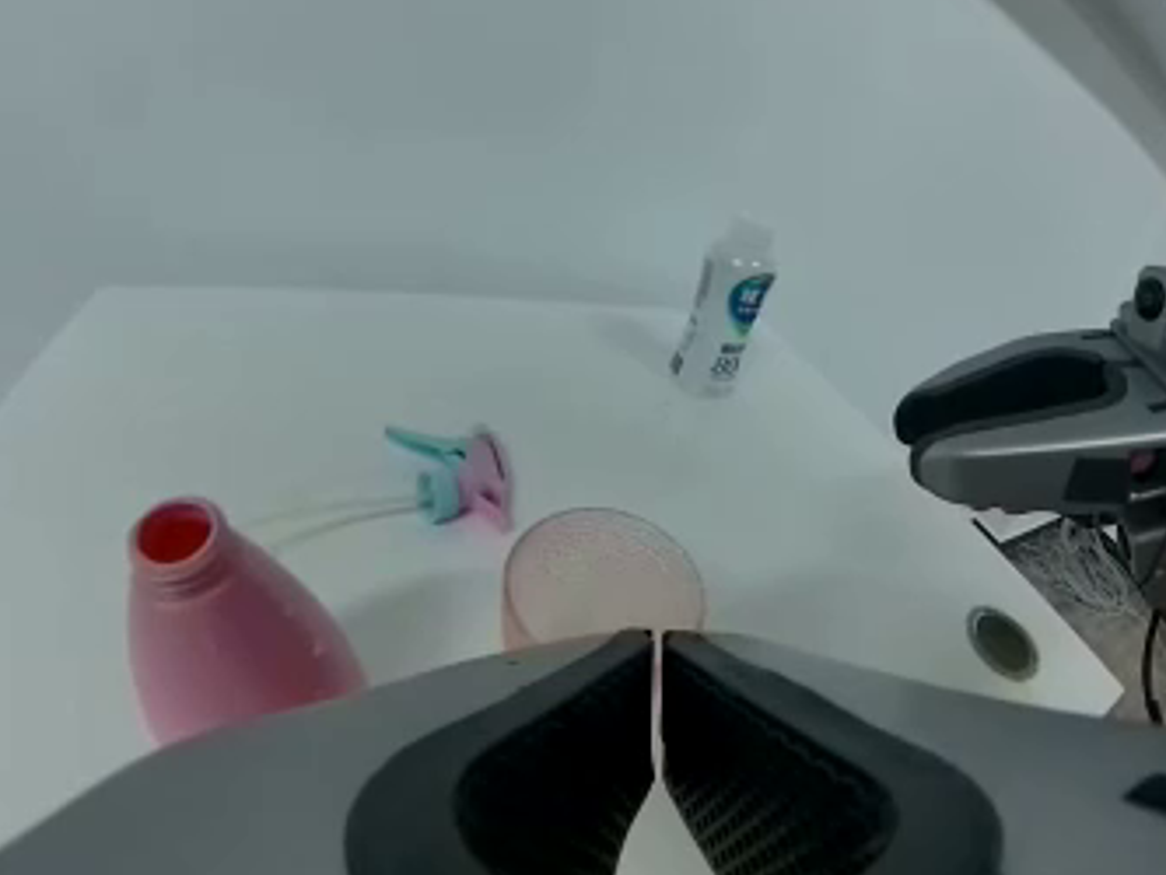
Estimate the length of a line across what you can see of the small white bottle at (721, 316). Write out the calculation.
Actual size ~ 17.0 cm
Edge pixels: (694, 393), (754, 225)
Apparent size = sqrt((754 - 694)**2 + (393 - 225)**2) = 178 px
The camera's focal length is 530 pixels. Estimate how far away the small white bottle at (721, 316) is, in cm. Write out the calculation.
Depth = focal length * actual size / apparent size = 530 * 17.0 / 178 = 50.6 cm
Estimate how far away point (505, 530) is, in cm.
32.2
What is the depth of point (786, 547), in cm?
37.7
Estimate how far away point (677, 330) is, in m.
0.636
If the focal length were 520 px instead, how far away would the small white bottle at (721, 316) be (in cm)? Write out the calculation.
Depth = focal length * actual size / apparent size = 520 * 17.0 / 178 = 49.7 cm
